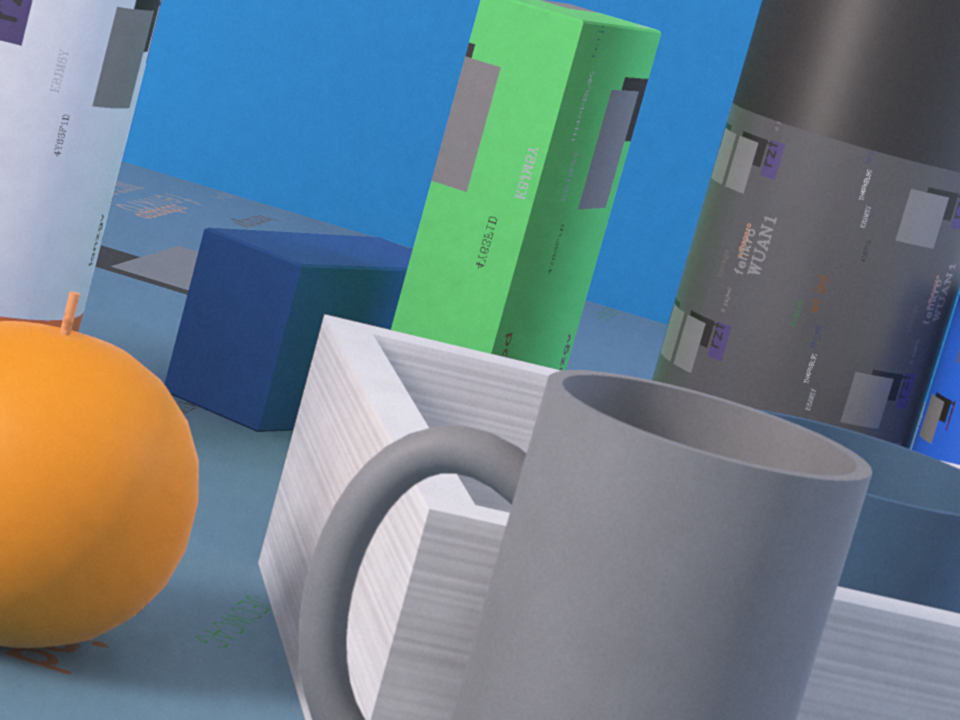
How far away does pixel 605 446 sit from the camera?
51.9 centimetres

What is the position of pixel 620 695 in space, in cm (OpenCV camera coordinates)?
(2.7, 6.4, 52.1)

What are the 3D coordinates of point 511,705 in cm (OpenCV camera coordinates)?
(0.6, 6.7, 53.2)

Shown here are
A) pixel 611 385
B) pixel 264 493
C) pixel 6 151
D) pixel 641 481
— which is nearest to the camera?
pixel 641 481

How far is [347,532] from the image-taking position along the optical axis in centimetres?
55.5

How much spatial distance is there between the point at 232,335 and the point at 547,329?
0.11m

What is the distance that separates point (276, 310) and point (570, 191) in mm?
110

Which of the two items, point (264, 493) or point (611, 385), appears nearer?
point (611, 385)

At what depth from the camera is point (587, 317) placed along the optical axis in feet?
4.61

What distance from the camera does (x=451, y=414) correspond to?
2.548 feet

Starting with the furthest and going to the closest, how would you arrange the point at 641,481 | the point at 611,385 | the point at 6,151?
the point at 6,151 → the point at 611,385 → the point at 641,481

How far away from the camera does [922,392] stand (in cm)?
89.0

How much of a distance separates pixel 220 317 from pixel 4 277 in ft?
0.47

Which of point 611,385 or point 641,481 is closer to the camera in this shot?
point 641,481

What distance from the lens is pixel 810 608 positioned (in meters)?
0.53

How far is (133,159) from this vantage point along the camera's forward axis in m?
1.50

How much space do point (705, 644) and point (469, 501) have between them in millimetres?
96

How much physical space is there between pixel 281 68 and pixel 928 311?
668 mm

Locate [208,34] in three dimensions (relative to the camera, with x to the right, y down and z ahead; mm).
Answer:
(-146, -175, 1482)

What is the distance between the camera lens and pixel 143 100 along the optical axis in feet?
4.90

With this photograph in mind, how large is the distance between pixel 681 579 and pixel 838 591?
106 millimetres

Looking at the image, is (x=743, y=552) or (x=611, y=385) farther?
(x=611, y=385)

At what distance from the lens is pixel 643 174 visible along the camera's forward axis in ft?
4.75
